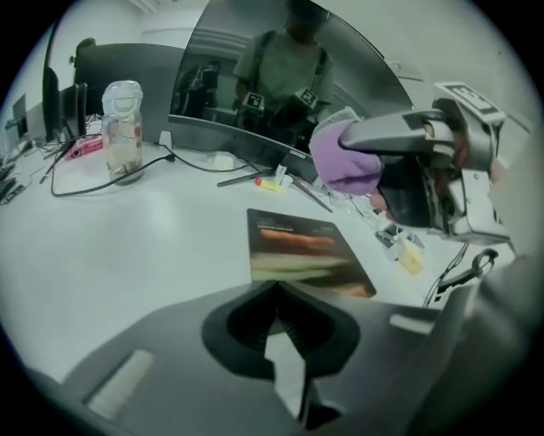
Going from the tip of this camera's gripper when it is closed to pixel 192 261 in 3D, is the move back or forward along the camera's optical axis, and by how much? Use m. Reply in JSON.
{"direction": "forward", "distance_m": 0.023}

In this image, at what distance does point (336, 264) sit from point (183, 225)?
263 millimetres

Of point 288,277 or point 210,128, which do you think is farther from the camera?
point 210,128

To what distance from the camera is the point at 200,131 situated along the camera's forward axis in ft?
0.961

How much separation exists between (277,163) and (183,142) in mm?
314

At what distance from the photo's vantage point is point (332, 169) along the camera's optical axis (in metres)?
0.117

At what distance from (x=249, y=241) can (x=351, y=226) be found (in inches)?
13.24

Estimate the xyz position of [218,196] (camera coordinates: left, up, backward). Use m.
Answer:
(0.114, 0.043, -0.239)

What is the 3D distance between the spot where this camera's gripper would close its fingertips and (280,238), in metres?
0.107

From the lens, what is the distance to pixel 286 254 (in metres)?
0.193

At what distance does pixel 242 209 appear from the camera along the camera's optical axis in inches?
9.32

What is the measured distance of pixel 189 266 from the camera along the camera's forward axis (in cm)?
12.7

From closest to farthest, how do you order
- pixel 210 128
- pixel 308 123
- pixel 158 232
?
pixel 158 232 < pixel 210 128 < pixel 308 123

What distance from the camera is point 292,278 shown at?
6.50 inches

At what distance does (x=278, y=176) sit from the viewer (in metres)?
0.350

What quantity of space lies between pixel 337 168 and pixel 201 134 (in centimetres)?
38.2

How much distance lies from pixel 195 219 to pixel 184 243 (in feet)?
0.152

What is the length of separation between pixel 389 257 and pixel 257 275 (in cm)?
43.5

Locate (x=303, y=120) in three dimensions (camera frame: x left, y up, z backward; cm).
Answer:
(-6.3, 22.2, -24.7)

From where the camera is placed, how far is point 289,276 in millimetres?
166

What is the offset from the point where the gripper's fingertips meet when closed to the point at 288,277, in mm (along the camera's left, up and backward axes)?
(-10, -27, -54)

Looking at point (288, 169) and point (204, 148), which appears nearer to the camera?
point (204, 148)

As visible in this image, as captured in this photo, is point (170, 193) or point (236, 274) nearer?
point (236, 274)

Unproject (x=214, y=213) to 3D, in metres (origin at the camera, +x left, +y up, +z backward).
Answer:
(0.102, 0.008, -0.203)

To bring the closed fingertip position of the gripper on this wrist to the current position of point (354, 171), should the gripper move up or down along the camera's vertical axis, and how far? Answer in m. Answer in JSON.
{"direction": "up", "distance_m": 0.098}

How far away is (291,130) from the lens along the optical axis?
0.856 feet

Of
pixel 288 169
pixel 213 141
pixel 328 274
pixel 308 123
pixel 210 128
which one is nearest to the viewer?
pixel 328 274
